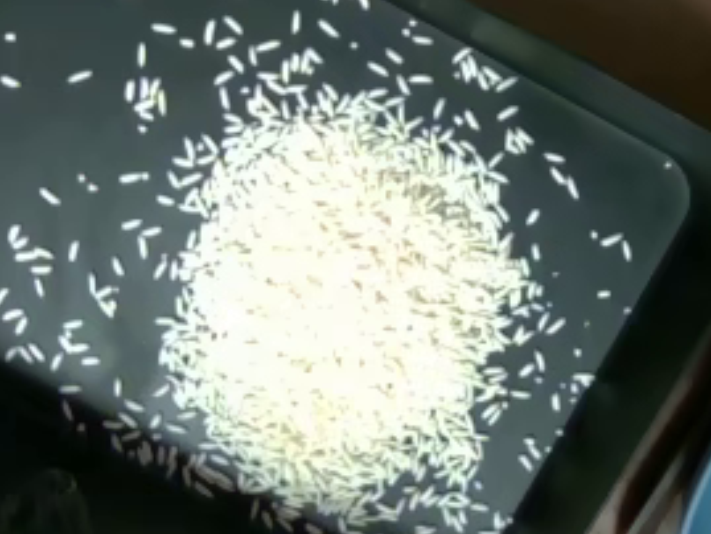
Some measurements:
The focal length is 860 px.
(1) Tell me how far into the scene the point at [347, 461] sits, measured from the camera.
A. 28 centimeters
B. 14 centimeters
Solution: A. 28 centimeters
(2) Distance of the point at [323, 236] from the lens?
A. 11 centimeters
B. 27 centimeters
C. 17 centimeters
Solution: B. 27 centimeters
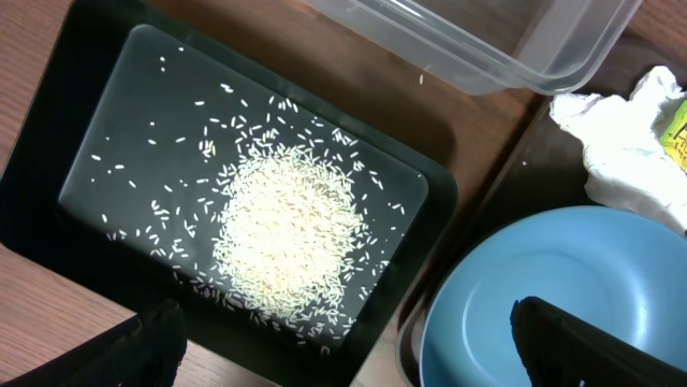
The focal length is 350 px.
(3) Tell me how far into the scene the point at [544, 166] sits, measured from the camera.
A. 42 centimeters
B. 26 centimeters
Solution: B. 26 centimeters
(4) Distance of the point at [277, 103] from the lens?
A. 25 centimeters
B. 16 centimeters
C. 41 centimeters
Solution: A. 25 centimeters
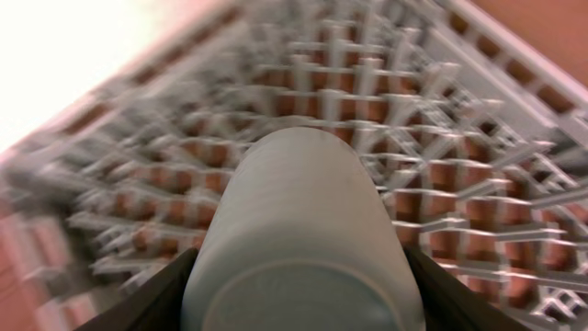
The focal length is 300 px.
(5) Tell me how far into the scene the point at [442, 279] sits, measured from the camera.
A. 4 centimeters
B. 7 centimeters
C. 2 centimeters
D. 1 centimeter
Solution: B. 7 centimeters
(6) Distance of the point at [512, 126] from the lens?
A. 16 centimeters
B. 4 centimeters
C. 32 centimeters
D. 8 centimeters
Solution: C. 32 centimeters
